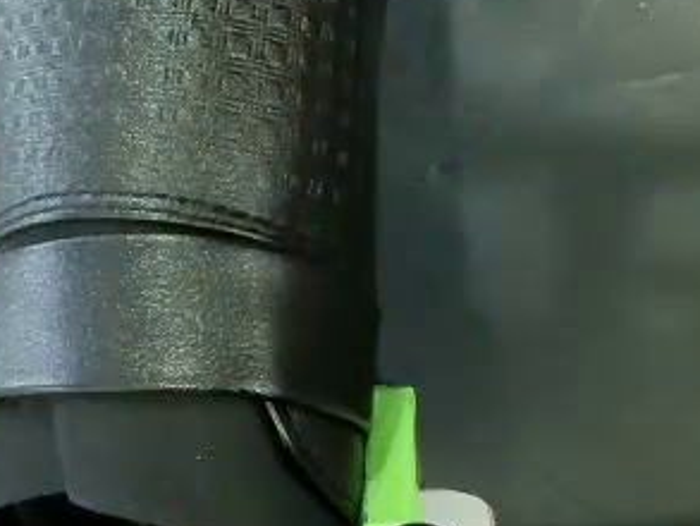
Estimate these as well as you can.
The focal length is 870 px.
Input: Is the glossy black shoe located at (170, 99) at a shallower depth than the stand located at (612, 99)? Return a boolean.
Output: true
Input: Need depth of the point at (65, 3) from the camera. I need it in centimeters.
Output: About 11.1 centimeters from the camera.
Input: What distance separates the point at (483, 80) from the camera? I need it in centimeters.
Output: I'd say 23.6 centimeters.
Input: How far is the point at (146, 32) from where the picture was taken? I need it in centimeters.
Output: The depth is 11.0 centimeters.
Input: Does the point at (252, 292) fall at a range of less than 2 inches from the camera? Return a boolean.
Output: false
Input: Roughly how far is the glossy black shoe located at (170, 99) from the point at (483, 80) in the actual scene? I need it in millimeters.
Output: About 143 millimeters.
